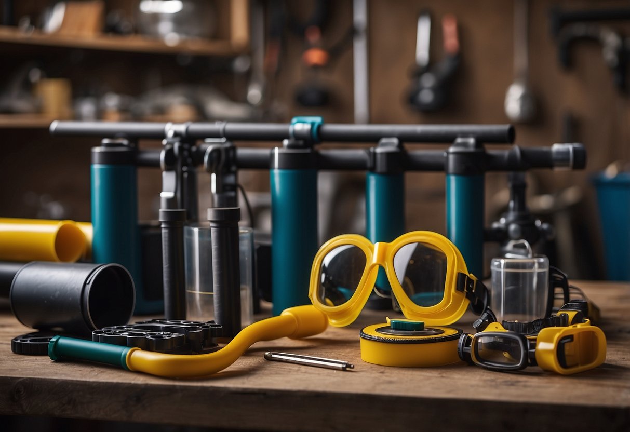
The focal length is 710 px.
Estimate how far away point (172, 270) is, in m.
0.984
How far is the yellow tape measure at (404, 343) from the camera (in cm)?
80.7
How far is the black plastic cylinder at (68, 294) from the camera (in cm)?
96.7
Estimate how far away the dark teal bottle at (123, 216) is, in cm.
113.5
